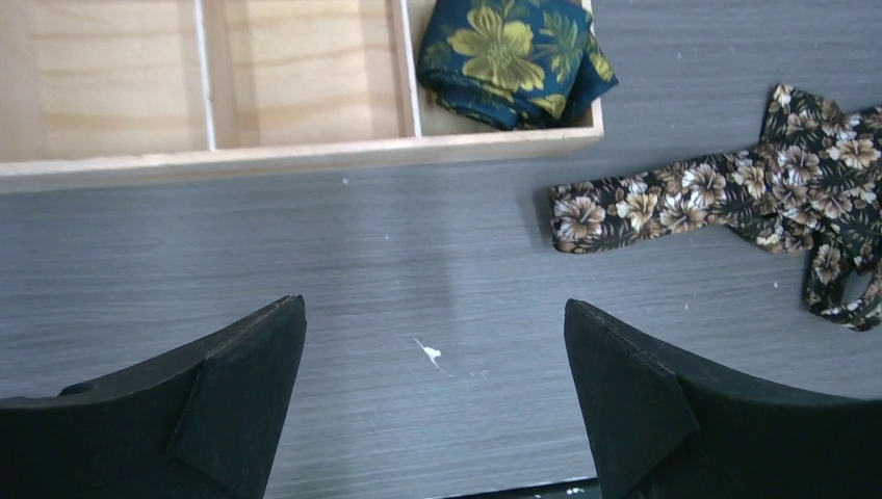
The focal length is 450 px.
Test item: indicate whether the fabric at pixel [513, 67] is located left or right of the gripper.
Right.
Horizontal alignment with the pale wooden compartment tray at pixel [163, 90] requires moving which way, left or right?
Left.
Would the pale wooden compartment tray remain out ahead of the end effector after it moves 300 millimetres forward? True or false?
False.
